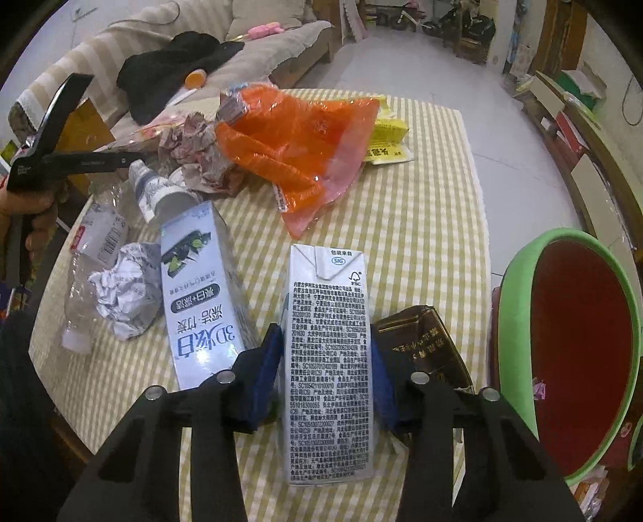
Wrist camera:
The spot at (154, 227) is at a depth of 17.0 cm.
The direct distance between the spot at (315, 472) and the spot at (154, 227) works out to 20.4 cm.
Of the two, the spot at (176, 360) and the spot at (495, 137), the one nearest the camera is the spot at (176, 360).
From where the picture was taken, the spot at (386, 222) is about 18.8 cm away.
